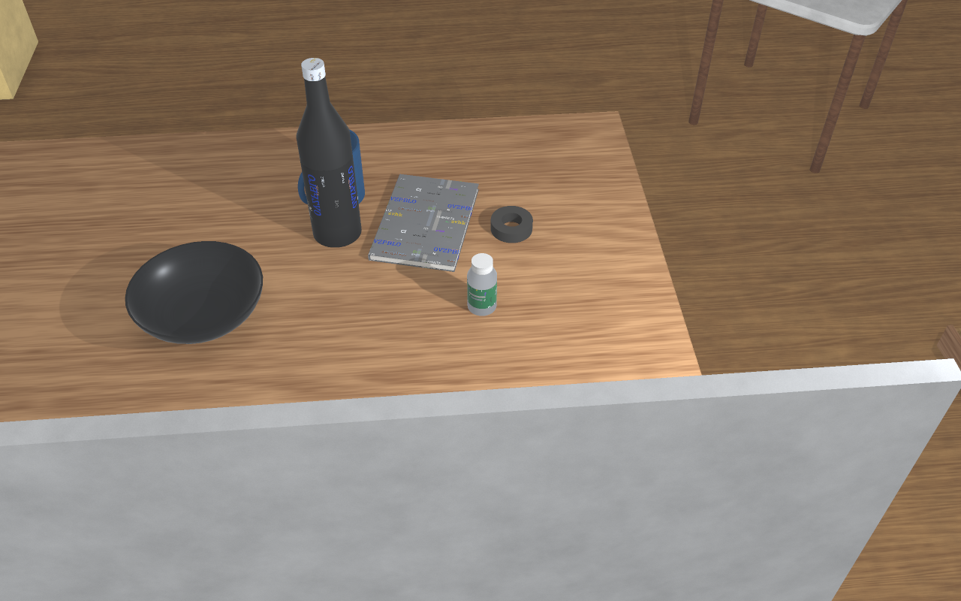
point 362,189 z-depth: 151 cm.
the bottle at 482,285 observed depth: 130 cm.
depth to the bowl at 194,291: 137 cm.
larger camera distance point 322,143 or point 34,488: Point 322,143.
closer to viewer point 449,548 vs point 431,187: Point 449,548.
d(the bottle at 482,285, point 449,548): 57 cm.
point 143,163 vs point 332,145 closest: Point 332,145.
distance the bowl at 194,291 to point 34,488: 73 cm.
